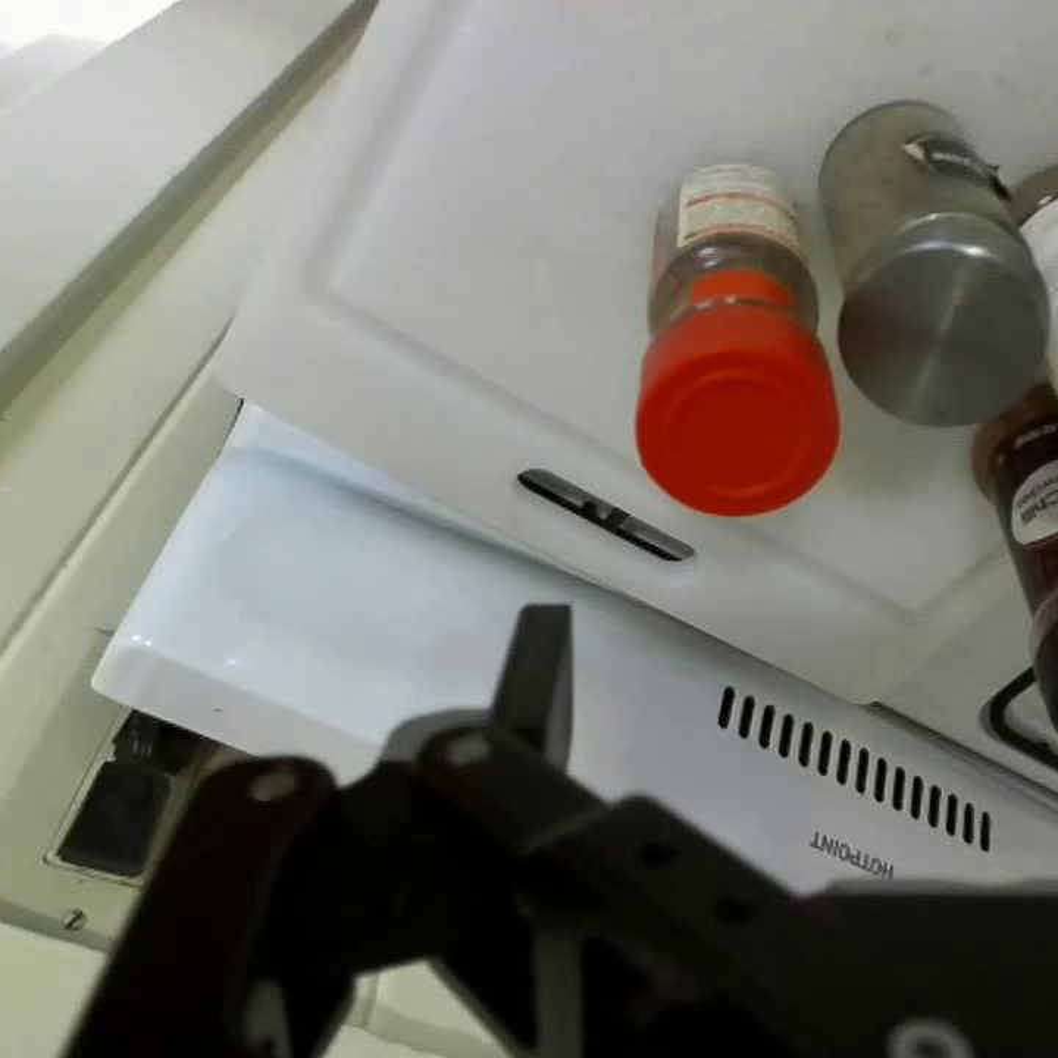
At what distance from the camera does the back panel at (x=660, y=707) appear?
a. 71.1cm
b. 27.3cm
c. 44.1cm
c
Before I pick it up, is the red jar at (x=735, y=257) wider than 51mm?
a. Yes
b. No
b
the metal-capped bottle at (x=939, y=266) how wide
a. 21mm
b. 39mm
b
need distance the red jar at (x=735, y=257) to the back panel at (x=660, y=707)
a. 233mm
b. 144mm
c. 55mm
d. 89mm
a
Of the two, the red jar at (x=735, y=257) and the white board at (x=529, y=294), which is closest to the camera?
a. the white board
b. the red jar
b
